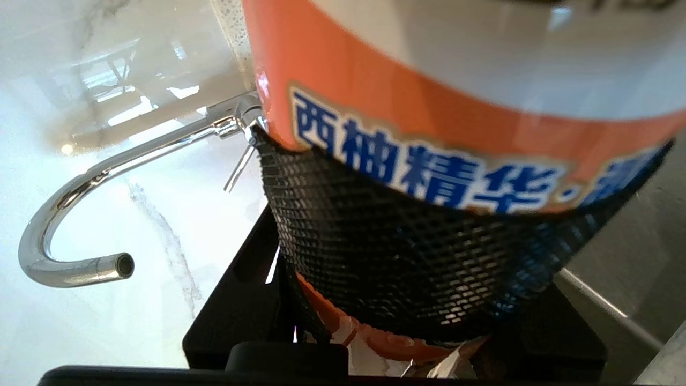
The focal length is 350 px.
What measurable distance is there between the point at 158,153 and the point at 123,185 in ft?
0.415

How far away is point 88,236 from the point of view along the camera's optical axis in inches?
20.54

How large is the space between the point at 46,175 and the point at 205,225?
0.230 meters

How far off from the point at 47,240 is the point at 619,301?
24.82 inches

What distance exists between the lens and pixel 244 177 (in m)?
0.593

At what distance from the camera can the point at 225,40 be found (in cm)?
46.2

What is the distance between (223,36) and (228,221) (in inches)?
12.26

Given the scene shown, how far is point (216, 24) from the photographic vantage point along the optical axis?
0.449 metres

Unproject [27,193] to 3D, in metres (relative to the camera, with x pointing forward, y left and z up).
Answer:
(0.453, 0.420, 0.005)

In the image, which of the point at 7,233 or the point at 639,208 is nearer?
the point at 639,208

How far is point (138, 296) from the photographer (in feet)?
2.037

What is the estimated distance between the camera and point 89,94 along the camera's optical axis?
42.7 cm

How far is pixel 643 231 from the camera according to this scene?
346mm

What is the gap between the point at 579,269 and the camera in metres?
0.432

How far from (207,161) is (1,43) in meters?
0.257

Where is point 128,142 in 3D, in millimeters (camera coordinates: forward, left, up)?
(479, 300, 77)

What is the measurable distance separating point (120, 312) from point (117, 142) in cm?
33.1

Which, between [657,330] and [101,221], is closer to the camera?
[657,330]

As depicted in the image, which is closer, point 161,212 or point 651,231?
point 651,231

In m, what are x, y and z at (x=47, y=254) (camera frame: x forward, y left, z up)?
(0.337, 0.292, -0.056)

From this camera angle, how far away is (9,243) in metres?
0.467
